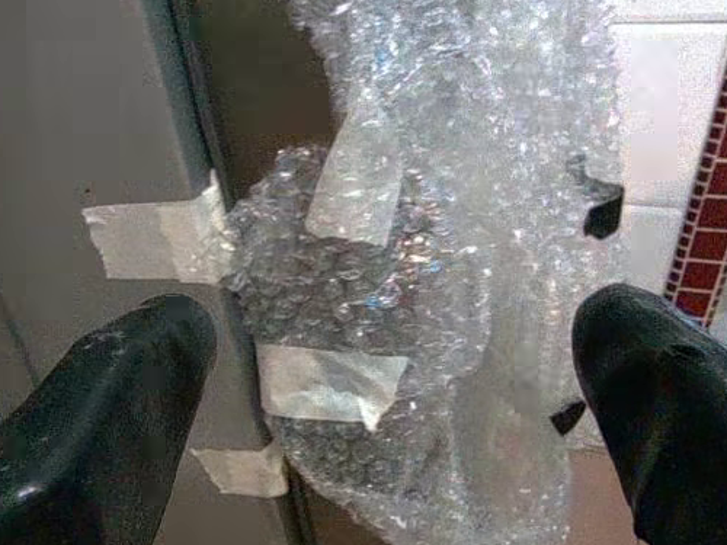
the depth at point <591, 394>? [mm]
94

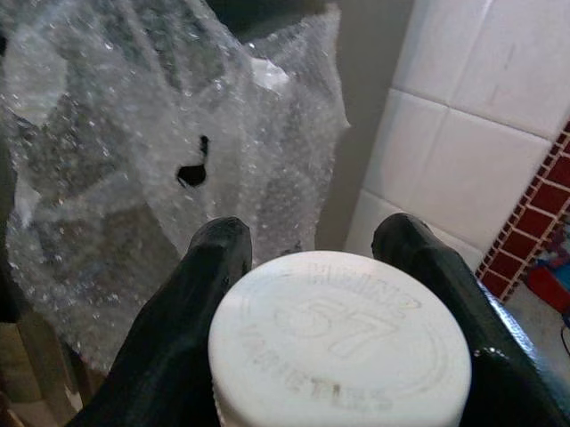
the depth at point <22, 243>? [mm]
260

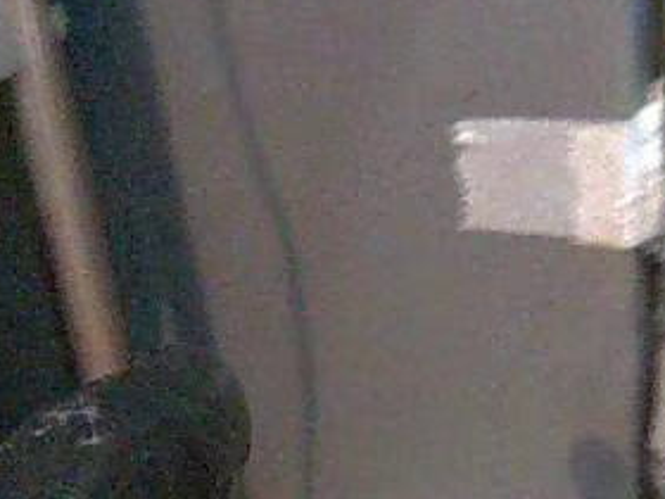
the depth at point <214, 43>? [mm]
348

